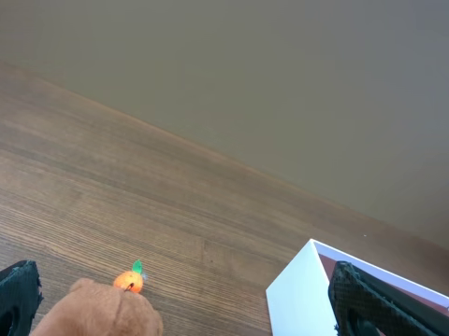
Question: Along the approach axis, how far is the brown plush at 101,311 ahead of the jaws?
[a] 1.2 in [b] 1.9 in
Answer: b

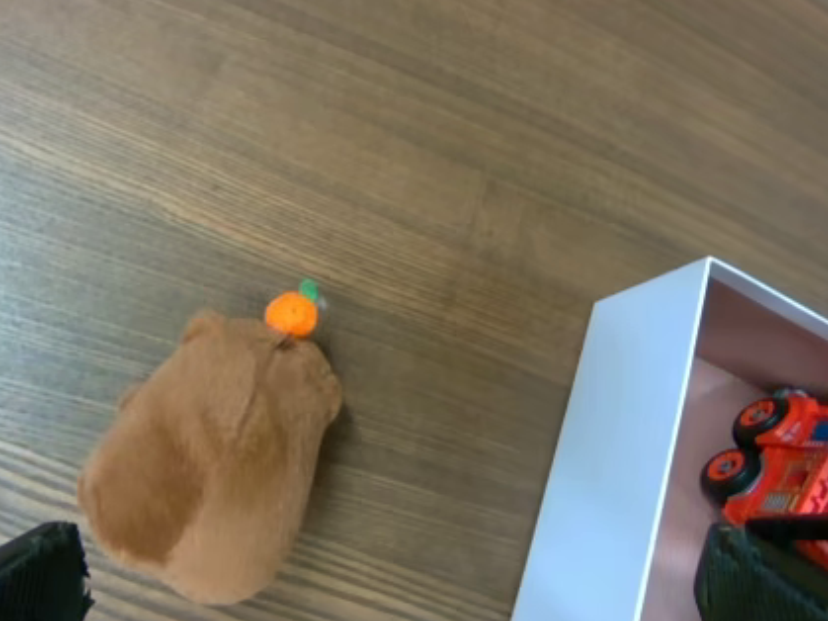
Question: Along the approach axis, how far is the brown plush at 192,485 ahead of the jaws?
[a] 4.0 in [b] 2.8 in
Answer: a

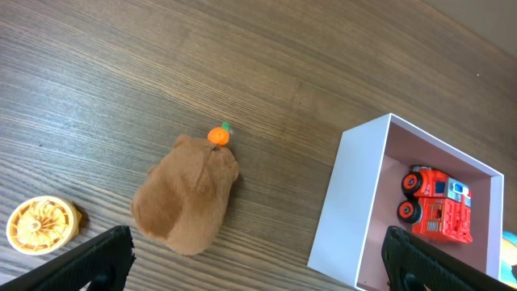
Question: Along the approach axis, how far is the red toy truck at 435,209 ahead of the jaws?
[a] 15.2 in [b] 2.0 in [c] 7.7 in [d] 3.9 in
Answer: c

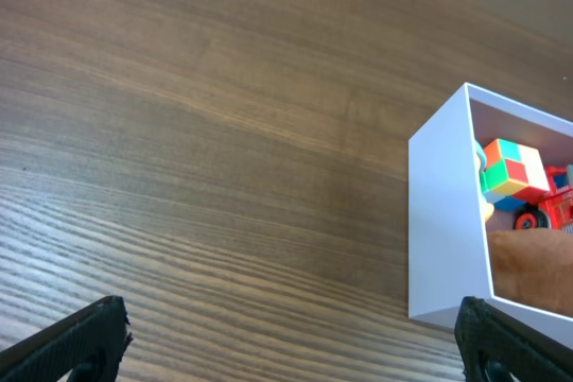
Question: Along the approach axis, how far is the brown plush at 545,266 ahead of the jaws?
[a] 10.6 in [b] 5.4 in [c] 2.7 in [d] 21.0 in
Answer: b

